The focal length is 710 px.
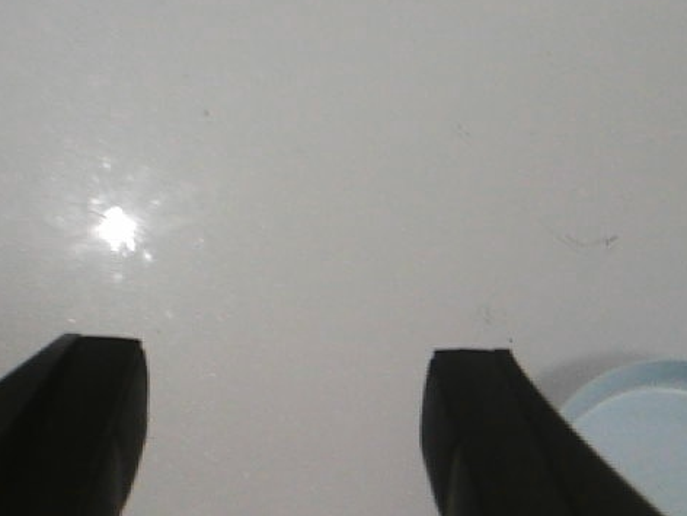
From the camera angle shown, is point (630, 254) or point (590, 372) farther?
point (630, 254)

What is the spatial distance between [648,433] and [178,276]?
0.889 feet

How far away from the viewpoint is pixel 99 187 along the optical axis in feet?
1.371

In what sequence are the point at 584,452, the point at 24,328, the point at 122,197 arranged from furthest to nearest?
the point at 122,197, the point at 24,328, the point at 584,452

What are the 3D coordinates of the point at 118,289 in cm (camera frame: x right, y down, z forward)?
(-12.7, 1.8, 39.8)

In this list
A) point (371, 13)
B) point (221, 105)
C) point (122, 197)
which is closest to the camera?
point (122, 197)

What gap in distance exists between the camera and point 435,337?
408 millimetres

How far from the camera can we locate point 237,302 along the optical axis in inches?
15.86

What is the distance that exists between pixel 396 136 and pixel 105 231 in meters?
0.187

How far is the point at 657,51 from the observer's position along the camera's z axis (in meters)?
0.494

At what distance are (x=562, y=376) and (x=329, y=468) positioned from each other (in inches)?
5.46

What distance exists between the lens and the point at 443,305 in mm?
415

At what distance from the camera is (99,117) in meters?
0.434

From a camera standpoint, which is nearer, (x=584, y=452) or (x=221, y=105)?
(x=584, y=452)

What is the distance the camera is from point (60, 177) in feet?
1.371

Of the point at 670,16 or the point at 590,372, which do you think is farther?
the point at 670,16

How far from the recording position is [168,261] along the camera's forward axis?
407 mm

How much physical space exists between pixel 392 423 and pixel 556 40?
0.922 feet

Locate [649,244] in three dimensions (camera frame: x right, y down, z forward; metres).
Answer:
(0.182, -0.009, 0.442)

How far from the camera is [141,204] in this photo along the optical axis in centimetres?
41.7

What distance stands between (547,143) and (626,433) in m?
0.178

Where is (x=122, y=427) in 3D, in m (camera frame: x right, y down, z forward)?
(-0.030, 0.023, 0.096)
